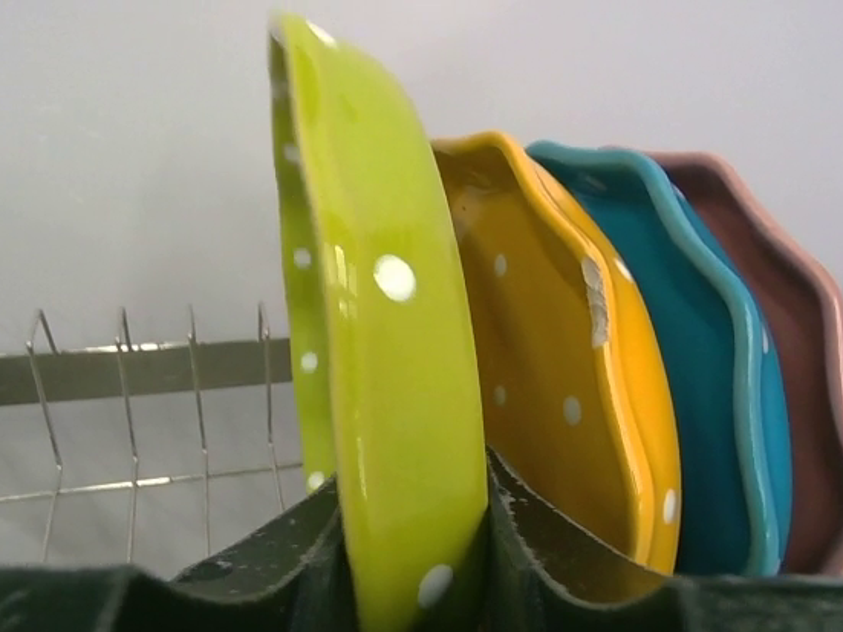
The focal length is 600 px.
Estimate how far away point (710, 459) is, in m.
0.135
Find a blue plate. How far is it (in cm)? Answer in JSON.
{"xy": [704, 312], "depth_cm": 13.8}
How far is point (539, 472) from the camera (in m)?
0.141
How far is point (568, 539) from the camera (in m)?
0.088
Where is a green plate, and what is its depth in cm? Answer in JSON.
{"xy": [384, 375], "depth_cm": 9.2}
